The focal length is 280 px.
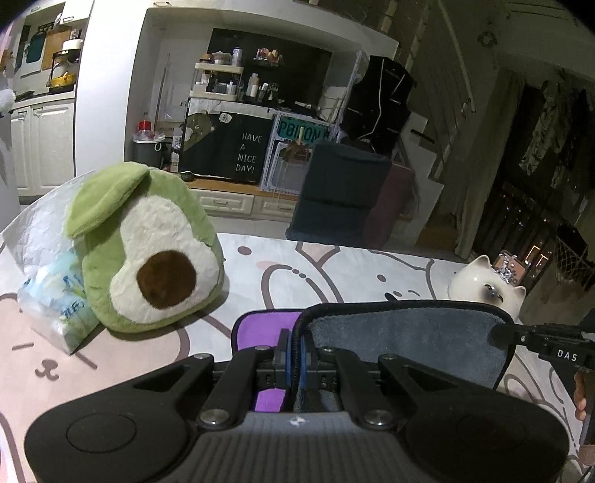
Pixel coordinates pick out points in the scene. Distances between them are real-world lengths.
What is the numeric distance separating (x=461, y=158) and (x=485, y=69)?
3.626 feet

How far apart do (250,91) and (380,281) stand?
1.71 m

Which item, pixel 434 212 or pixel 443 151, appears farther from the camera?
pixel 434 212

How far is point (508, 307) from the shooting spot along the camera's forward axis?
422 millimetres

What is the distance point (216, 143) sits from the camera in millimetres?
1757

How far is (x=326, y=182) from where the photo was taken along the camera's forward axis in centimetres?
111.0

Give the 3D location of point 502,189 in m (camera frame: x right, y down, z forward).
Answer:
(2.220, -0.881, 2.279)

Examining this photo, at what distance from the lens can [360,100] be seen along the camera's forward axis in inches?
62.93

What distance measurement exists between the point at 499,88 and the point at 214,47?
9.357 ft

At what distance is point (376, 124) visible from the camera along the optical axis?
5.620ft

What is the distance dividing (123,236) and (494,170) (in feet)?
10.39

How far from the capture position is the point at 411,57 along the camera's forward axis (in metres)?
1.44

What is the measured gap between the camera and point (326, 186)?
112.5 centimetres

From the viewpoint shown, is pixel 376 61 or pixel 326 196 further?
pixel 376 61

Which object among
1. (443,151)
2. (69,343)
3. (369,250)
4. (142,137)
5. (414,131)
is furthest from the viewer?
(443,151)

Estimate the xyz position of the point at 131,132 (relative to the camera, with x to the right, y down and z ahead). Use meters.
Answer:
(-1.165, -0.984, 1.527)

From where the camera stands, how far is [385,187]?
187.5 centimetres
